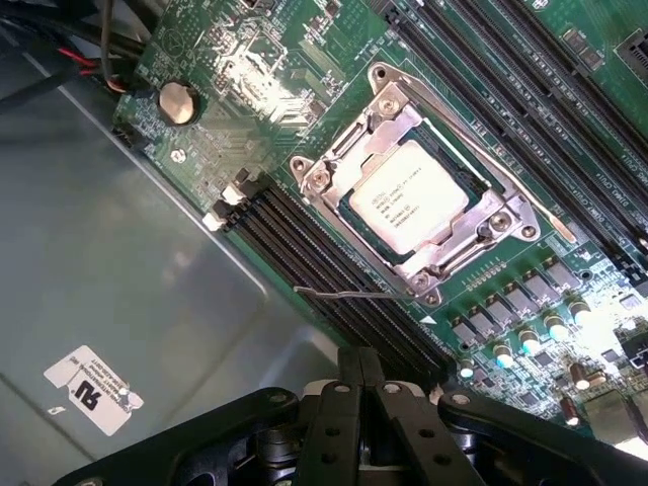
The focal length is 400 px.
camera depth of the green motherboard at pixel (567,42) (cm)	14
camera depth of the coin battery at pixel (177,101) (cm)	20
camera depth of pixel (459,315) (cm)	20
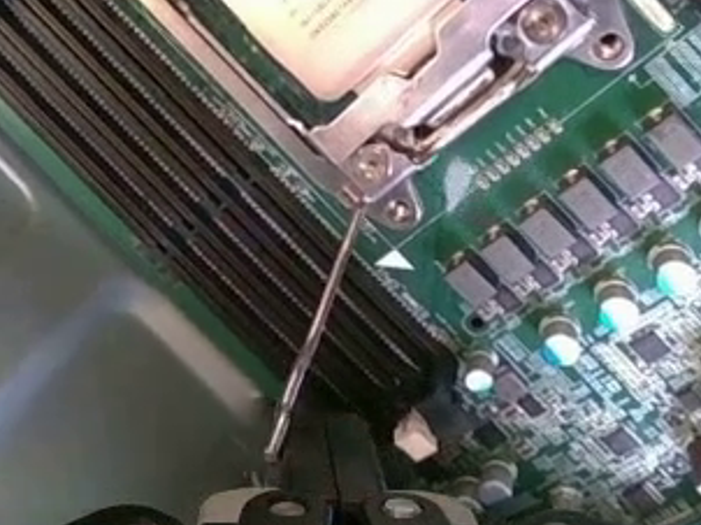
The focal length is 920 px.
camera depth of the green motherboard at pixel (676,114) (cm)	18
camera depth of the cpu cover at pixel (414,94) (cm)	19
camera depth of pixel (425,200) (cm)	20
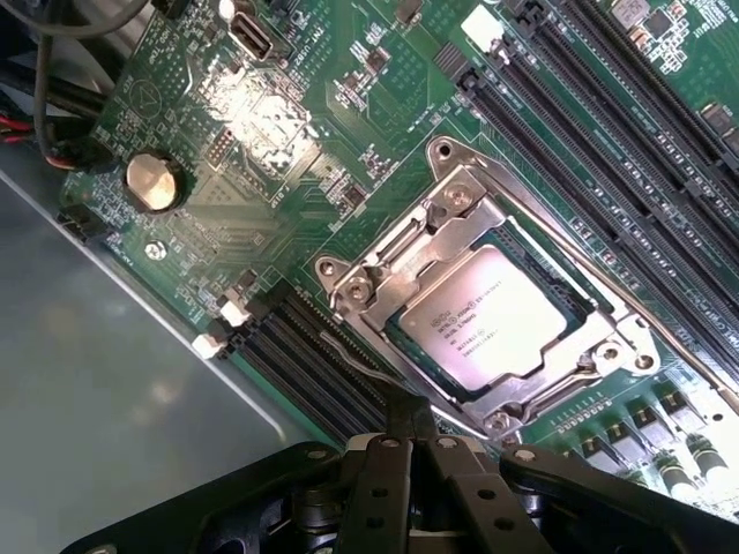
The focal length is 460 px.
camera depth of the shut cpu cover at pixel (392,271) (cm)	15
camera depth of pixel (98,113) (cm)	17
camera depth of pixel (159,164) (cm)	16
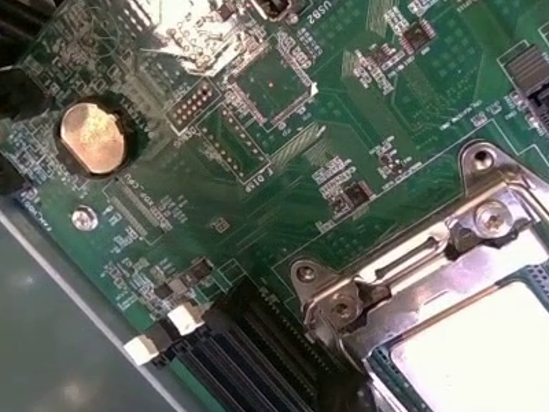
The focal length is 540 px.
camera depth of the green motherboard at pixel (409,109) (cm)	13
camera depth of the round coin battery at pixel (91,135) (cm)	15
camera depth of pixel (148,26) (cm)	14
